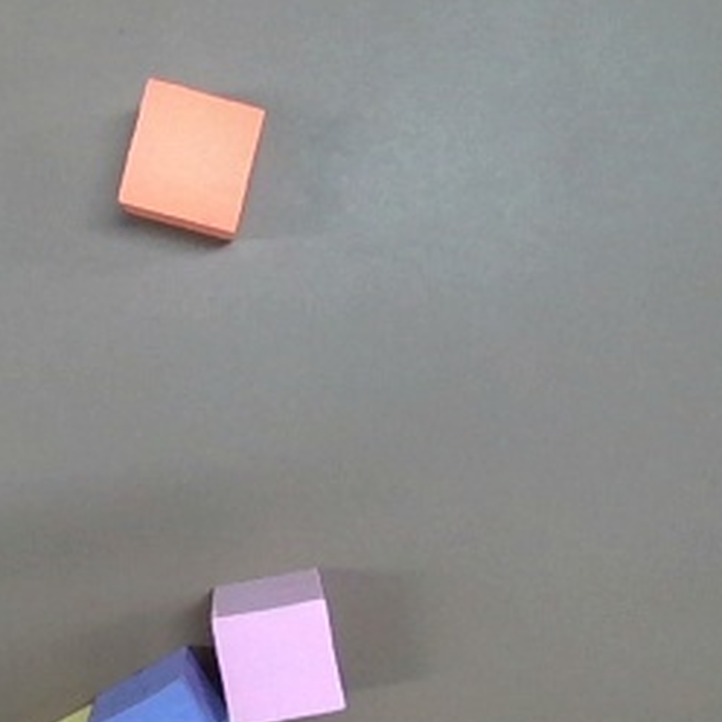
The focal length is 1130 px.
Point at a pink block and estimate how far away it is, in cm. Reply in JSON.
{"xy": [272, 627], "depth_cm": 57.8}
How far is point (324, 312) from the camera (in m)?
0.616
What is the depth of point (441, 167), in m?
0.607
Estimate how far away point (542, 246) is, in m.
0.612
